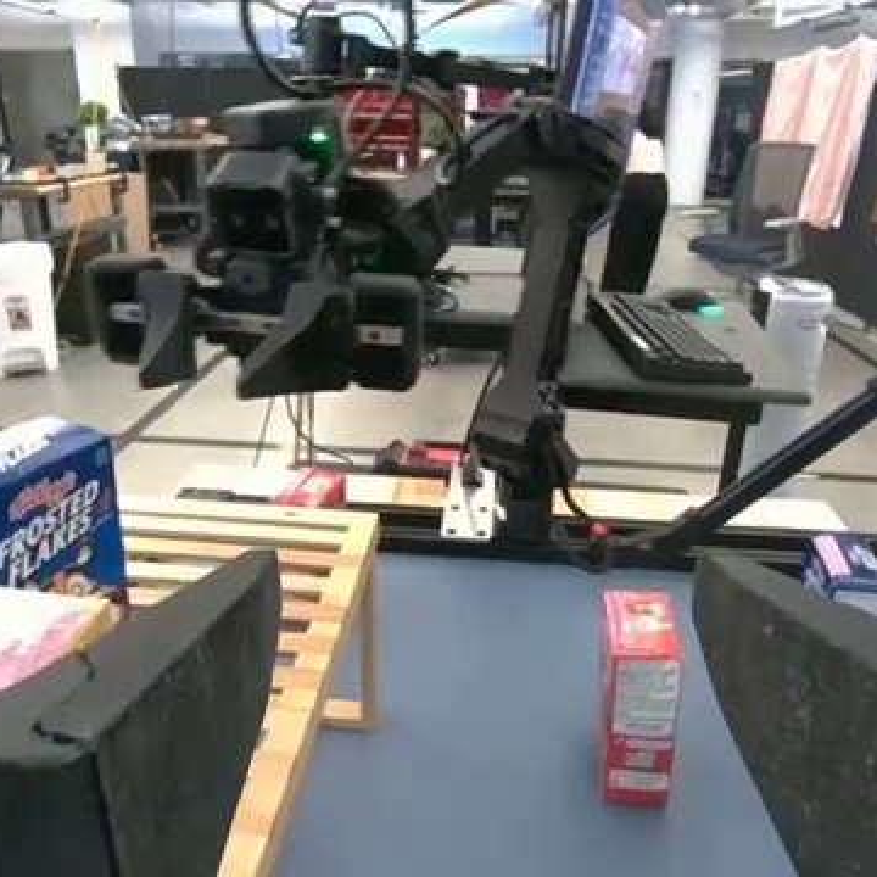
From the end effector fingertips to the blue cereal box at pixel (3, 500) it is 0.228 meters.
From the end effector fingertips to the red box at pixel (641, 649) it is 0.387 meters.
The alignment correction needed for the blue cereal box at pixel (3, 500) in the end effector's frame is 0.157 meters to the left and 0.057 meters down.
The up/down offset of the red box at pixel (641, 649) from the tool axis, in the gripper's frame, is 0.215 meters down.
